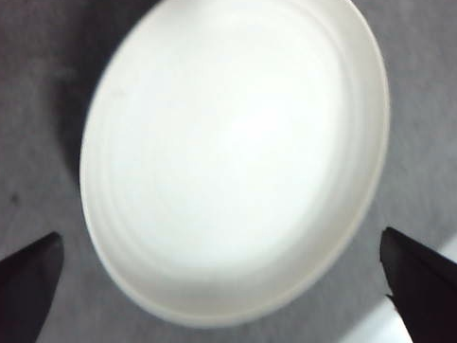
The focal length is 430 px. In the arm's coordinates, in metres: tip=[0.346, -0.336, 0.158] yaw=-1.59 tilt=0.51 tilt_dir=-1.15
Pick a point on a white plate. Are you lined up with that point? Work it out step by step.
White plate: at (234, 143)
Going straight down, the gripper lands at: (124, 164)
Offset right in the picture ≈ 0.066 m
Offset up in the picture ≈ 0.007 m
Picture right, in the arm's axes = (cos(yaw), sin(yaw)) = (cos(-1.59), sin(-1.59)) = (-0.019, -1.000)
Picture up, in the arm's axes = (-sin(yaw), cos(yaw)) = (1.000, -0.019)
Move = offset right · picture right + offset up · picture up = 0.066 · (-0.019, -1.000) + 0.007 · (1.000, -0.019) = (0.006, -0.066) m
New position = tip + move = (0.346, -0.336) + (0.006, -0.066) = (0.352, -0.402) m
Distance to move = √(0.006² + (-0.066)²) = 0.066 m
Lined up (within 0.02 m)? 0.066 ≥ 0.02, so no
